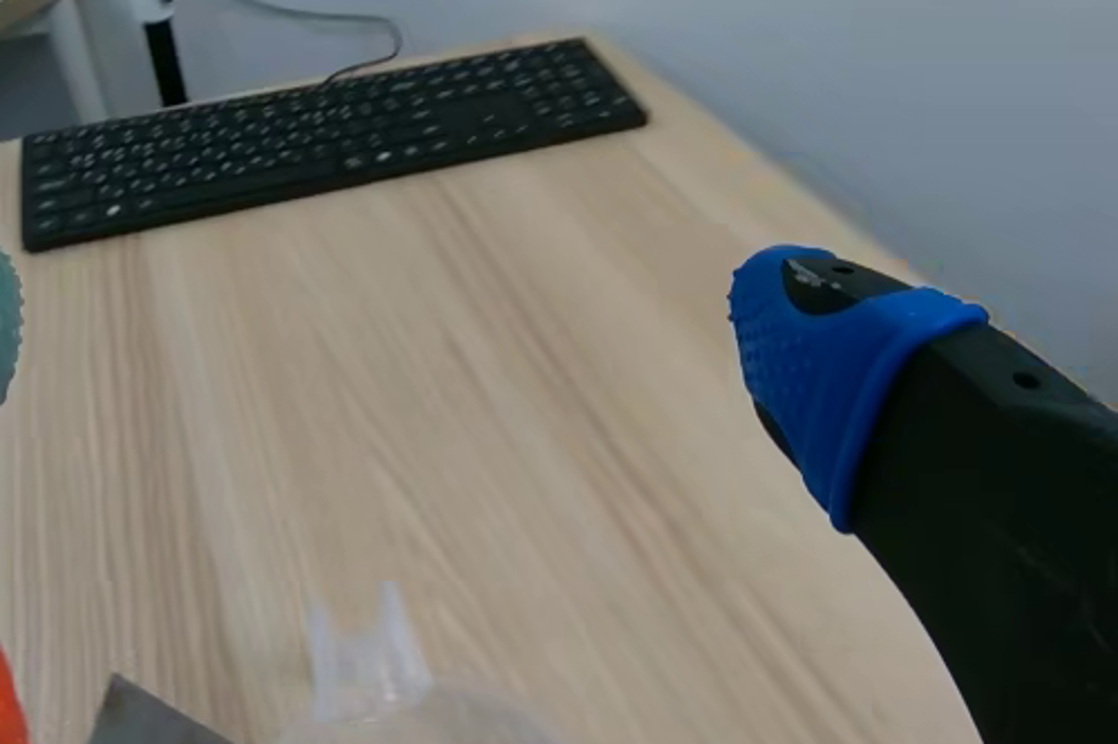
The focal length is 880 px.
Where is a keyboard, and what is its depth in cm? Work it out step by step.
Pixel: (202, 159)
Endpoints: (23, 196), (612, 74)
Span in pixels = √((612 − 23)² + (196 − 74)²) = 602 px
Real span ≈ 40.5 cm
Distance = focal length × real span / span in pixels = 880 × 40.5 / 602 = 59.2 cm
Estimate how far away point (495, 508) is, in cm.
37.1
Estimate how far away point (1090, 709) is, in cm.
6.5
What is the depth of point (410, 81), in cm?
63.0
